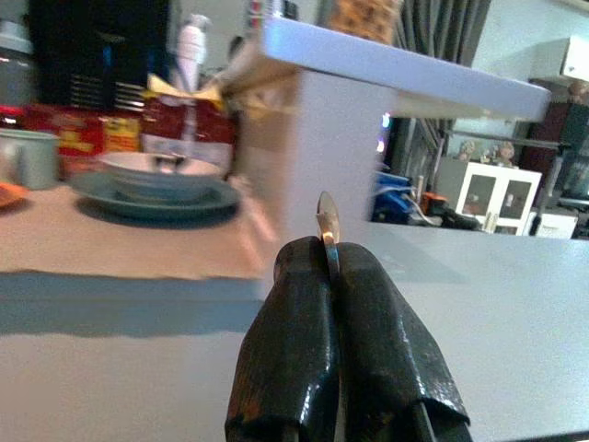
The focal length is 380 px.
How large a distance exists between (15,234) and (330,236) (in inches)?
15.77

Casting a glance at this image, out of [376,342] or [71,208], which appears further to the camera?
[71,208]

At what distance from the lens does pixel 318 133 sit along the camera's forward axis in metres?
0.348

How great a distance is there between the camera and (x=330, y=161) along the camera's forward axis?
0.359 m

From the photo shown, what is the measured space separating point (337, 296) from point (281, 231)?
29.8cm

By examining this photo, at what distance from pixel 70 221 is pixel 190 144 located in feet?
0.865

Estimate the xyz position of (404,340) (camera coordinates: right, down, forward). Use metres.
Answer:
(0.018, 0.020, 0.061)

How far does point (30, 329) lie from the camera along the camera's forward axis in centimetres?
33.6

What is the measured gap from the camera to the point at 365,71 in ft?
1.119

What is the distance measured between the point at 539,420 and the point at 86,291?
1.427ft

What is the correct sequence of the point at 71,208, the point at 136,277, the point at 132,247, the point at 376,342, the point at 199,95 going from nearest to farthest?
1. the point at 376,342
2. the point at 136,277
3. the point at 132,247
4. the point at 71,208
5. the point at 199,95

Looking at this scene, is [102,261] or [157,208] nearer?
[102,261]

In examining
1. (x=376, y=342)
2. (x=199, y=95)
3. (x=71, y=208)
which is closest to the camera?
(x=376, y=342)

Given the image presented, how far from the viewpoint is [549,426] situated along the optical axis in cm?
35.1

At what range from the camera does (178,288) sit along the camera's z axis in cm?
33.4

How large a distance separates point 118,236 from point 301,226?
203 mm

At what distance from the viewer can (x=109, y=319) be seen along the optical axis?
1.162 feet

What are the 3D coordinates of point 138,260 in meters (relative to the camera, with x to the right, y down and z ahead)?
(-0.151, 0.037, 0.354)

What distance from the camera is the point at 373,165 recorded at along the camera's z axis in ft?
1.220

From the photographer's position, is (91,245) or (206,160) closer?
(91,245)

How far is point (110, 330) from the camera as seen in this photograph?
358 millimetres

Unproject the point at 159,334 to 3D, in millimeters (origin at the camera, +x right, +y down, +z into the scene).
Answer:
(-138, 114, 374)
